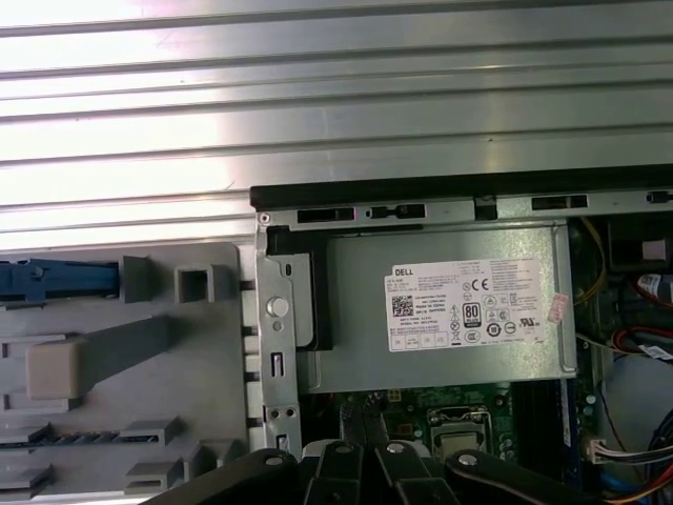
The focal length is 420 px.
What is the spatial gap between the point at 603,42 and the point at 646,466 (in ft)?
1.157

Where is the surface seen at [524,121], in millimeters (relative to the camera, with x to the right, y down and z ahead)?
(166, -120, 366)

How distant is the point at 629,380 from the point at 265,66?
416 mm

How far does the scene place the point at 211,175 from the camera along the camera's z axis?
0.365m

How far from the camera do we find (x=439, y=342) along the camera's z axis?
0.672 feet

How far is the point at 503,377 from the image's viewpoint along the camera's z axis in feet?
0.671

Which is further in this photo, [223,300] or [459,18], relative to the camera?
[459,18]

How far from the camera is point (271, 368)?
19.2 centimetres

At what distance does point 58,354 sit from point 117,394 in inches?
6.20

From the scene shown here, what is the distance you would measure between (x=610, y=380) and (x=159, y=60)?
1.581ft

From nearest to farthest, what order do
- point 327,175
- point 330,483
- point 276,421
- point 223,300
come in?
1. point 330,483
2. point 276,421
3. point 223,300
4. point 327,175

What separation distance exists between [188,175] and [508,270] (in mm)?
280

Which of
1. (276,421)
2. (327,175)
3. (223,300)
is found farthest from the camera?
(327,175)

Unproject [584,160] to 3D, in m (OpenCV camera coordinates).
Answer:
(0.219, -0.085, 0.365)

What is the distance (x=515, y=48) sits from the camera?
0.367 m

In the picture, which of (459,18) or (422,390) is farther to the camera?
(459,18)

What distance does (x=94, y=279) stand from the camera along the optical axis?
293 mm

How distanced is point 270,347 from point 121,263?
0.626 ft

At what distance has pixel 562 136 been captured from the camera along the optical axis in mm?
365

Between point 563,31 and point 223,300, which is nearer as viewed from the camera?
point 223,300

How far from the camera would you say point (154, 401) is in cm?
35.5

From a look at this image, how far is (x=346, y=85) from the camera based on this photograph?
1.203ft

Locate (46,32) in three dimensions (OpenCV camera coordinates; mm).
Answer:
(-260, -202, 369)
